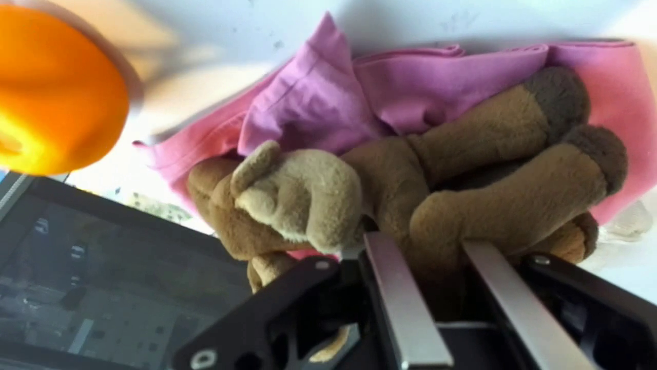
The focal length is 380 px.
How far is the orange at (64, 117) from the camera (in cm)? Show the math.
True span: about 6.6 cm
Endpoints: (64, 22), (64, 172)
Span in pixels = 172 - 22 = 150 px
Distance from the camera = focal length * true span / span in pixels = 380 * 6.6 / 150 = 16.7 cm
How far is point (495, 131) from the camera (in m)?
0.146
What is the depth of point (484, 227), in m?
0.115
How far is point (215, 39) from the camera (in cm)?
16.9
